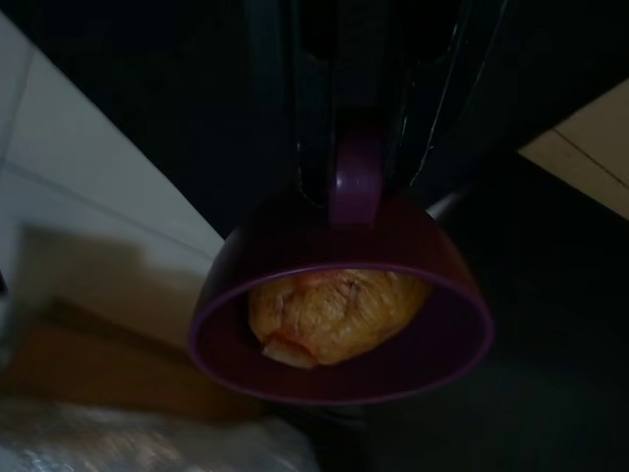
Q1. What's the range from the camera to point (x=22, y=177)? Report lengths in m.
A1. 0.787 m

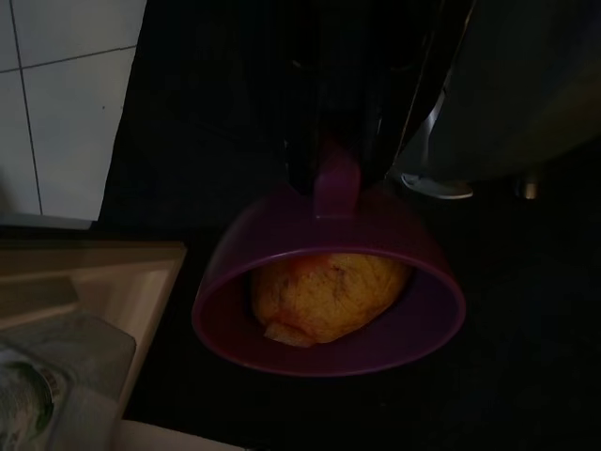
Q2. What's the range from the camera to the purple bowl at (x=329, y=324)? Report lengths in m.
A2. 0.136 m

